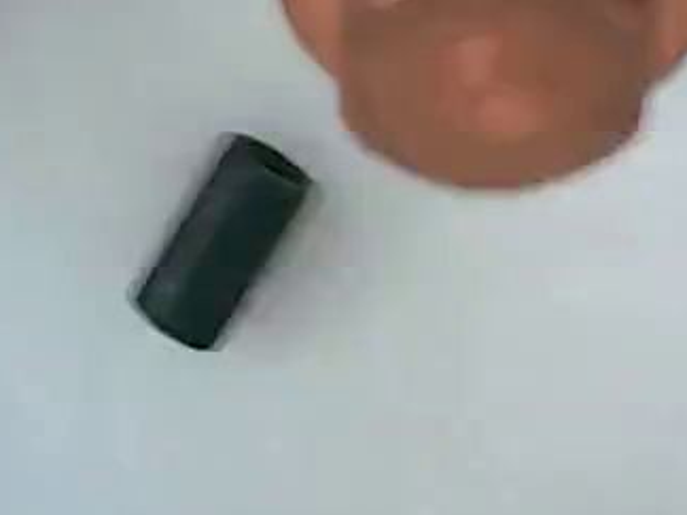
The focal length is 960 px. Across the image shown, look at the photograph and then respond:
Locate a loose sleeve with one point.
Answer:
[223,238]

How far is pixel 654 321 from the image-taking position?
1.186 ft

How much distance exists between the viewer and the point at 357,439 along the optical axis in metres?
0.33

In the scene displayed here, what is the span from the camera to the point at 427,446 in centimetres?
33.7

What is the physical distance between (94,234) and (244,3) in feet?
0.32

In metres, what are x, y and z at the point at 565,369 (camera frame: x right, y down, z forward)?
(0.076, 0.038, 0.352)

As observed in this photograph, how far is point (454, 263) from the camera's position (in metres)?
0.35

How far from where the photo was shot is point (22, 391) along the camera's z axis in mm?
307

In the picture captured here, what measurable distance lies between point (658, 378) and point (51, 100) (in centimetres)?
23.2

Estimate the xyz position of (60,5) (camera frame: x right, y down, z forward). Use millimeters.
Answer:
(-97, -87, 319)

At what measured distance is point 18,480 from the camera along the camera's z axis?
30.4 centimetres

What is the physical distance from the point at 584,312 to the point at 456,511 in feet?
0.27

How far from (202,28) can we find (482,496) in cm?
18.6

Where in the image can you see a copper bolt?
(497,9)

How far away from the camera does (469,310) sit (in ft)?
1.13

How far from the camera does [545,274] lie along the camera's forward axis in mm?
354
